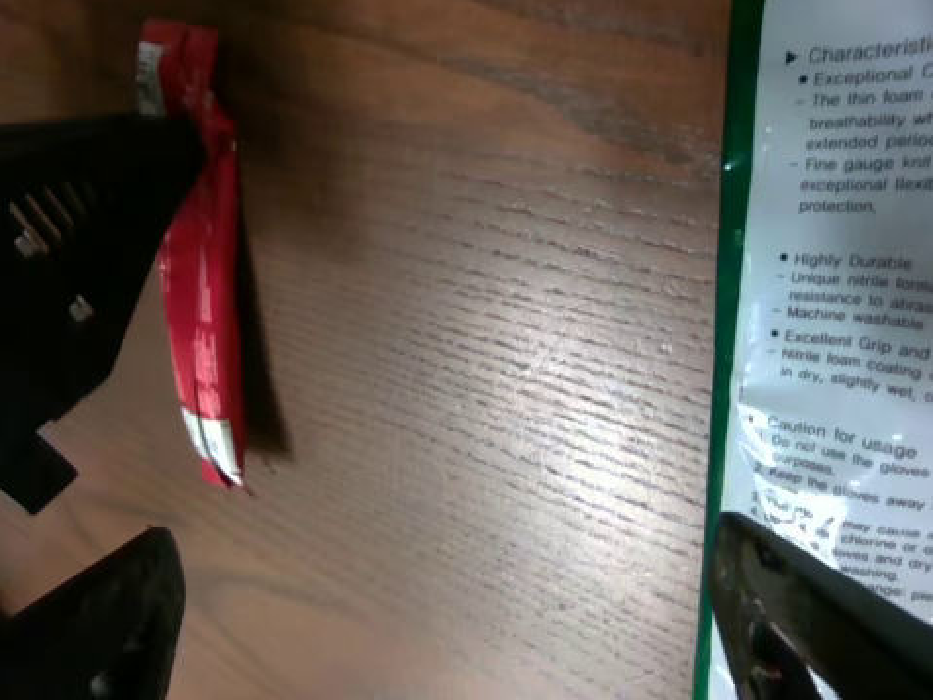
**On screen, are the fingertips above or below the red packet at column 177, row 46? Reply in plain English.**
In the photo, the fingertips are below the red packet at column 177, row 46.

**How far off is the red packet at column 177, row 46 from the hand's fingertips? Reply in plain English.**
I estimate 0.163 m.

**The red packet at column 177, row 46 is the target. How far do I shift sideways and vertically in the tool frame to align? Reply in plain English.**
Shift 0.073 m left and 0.074 m up.

